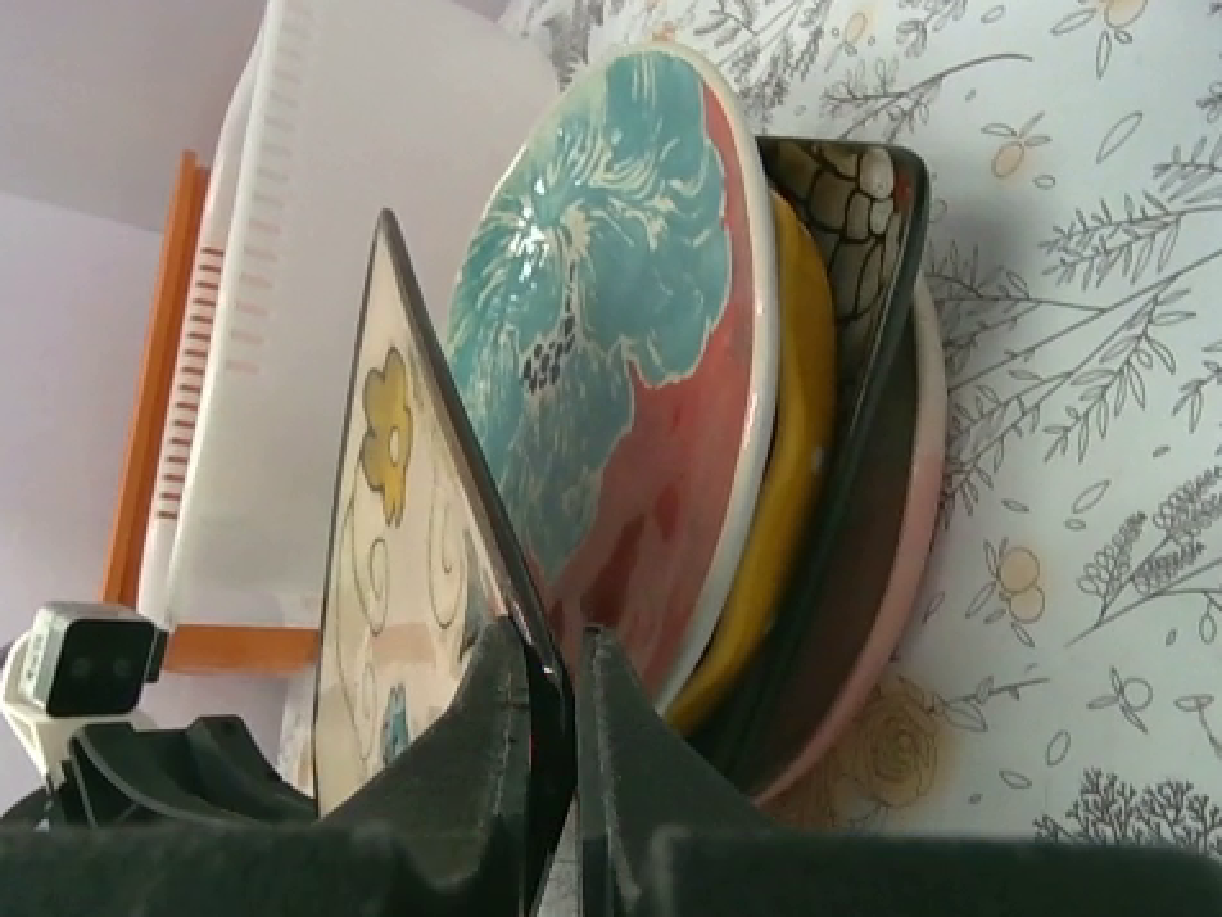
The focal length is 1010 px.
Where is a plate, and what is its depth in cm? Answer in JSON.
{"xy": [807, 399], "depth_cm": 21.5}
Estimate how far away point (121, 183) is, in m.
0.899
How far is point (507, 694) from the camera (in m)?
0.112
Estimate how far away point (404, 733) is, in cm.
19.2
